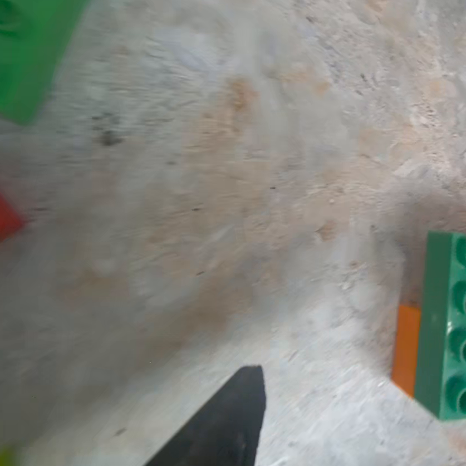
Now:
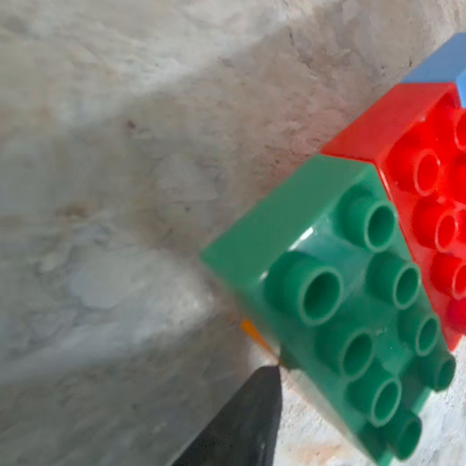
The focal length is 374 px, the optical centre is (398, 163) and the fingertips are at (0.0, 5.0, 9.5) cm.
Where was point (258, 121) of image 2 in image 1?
[423, 220]
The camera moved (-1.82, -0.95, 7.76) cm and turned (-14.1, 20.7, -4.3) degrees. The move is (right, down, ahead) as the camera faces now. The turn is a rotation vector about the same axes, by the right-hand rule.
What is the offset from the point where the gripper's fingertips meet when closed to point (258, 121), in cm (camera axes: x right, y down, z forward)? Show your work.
Match in image 1: (423, 220)
Lens distortion: small
Corrected for the turn = (423, 220) rotated by (14.1, -20.7, 4.3) degrees = (283, 123)
Disparity in x = 283 - 258 = 25 px
Pixels from centre = 283 - 398 = -115 px
Depth = (focal length * move right - pixels from centre * move ahead) / disparity = (374 * (-1.82) - (-115) * 7.76) / 25 = (-680.68 - (-892.4)) / 25 = 211.72 / 25 = 8.5 cm
Right of the camera = (x - centre x) * depth / focal length = (258 - 398) * 8.5 / 374 = -3.2 cm
Down from the camera = (y - centre y) * depth / focal length = (121 - 163) * 8.5 / 374 = -1.0 cm
From the fingertips = (right, down, depth) - fingertips = (-3.2, -1.0, 8.5) - (0.0, 5.0, 9.5) = (-3.2, -6.0, -1.0) cm
Between the fingers? no
